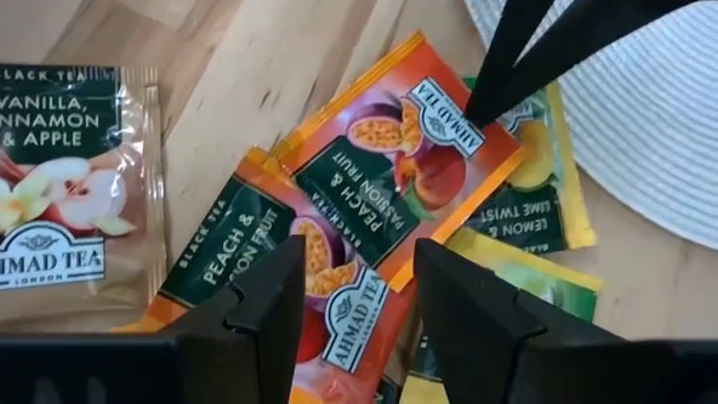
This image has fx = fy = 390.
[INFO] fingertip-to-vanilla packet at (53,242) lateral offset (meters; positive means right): -0.091
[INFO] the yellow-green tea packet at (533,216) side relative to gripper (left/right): right
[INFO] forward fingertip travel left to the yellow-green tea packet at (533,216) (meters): 0.047
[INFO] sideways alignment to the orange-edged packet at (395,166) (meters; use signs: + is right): +0.013
